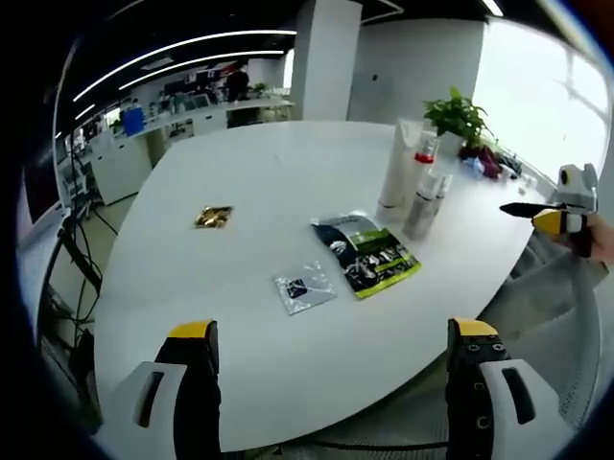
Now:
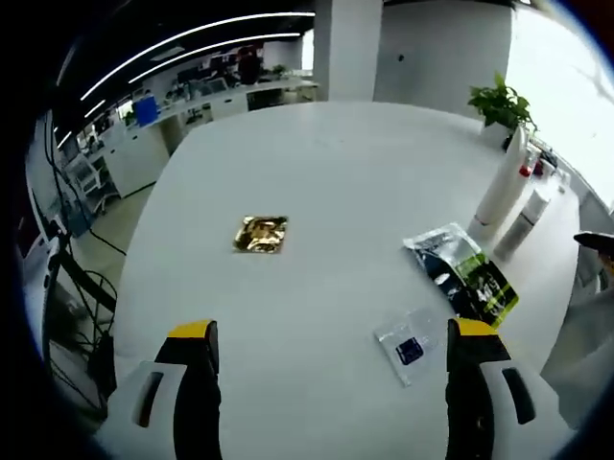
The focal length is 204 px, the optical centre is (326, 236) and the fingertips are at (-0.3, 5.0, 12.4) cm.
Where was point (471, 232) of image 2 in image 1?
[378, 215]
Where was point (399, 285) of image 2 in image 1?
[301, 248]
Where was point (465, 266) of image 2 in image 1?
[361, 237]
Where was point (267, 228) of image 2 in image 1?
[218, 213]
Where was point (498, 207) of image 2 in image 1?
[399, 190]
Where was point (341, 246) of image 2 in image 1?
[265, 224]
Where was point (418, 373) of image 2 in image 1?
[302, 305]
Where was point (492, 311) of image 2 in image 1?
[385, 272]
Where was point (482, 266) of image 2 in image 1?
[380, 239]
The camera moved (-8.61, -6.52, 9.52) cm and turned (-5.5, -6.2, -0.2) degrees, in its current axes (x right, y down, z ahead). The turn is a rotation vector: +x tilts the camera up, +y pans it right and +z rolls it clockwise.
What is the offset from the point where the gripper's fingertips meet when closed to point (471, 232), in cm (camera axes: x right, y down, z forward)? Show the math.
Match in image 1: (378, 215)
Lens distortion: too large to triangulate
Estimated depth: about 25.2 cm
Right of the camera: about 22.0 cm
Down from the camera: about -0.6 cm
Offset = (right, down, depth) - fingertips = (22.0, -0.6, 25.2) - (-0.3, 5.0, 12.4) = (22.3, -5.6, 12.8) cm
Between the fingers? no
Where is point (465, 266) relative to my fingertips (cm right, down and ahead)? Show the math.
Match in image 1: (361, 237)
Lens distortion: too large to triangulate
Estimated depth: about 21.2 cm
Right of the camera: about 17.6 cm
Down from the camera: about 3.9 cm
Offset = (right, down, depth) - fingertips = (17.6, 3.9, 21.2) - (-0.3, 5.0, 12.4) = (17.9, -1.1, 8.8) cm
Between the fingers? no
